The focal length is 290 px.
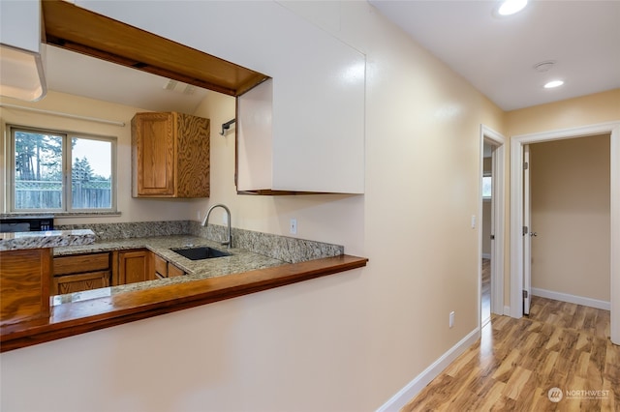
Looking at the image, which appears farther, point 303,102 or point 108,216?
point 108,216

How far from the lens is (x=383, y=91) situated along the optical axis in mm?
1692

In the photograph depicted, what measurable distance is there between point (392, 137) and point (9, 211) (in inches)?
136

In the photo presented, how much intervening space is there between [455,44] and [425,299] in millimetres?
1765

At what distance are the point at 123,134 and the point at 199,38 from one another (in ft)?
9.43

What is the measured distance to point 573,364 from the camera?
2.34 meters

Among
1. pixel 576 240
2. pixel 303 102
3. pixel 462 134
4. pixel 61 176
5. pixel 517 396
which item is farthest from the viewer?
pixel 576 240

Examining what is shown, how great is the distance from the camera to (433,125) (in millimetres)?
2104

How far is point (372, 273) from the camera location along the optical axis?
1.66 meters

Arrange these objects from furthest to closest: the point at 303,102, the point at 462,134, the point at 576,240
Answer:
the point at 576,240, the point at 462,134, the point at 303,102

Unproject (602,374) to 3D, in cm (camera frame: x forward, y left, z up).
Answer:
(220, -223, -129)

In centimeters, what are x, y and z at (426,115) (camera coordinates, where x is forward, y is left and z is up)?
(203, -82, 64)

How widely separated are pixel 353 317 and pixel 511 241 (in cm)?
261

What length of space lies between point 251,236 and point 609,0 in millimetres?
2612

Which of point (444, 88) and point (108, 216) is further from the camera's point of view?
point (108, 216)

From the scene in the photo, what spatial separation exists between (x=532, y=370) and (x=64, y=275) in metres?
3.95

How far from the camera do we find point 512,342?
2701 mm

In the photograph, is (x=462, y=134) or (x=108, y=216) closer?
(x=462, y=134)

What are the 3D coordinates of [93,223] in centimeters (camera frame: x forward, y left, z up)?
(304, 229, -19)

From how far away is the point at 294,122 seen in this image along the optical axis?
1.21 m

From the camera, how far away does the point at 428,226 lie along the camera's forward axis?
6.79 ft

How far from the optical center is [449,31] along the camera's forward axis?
1792mm

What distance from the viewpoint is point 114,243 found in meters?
2.90
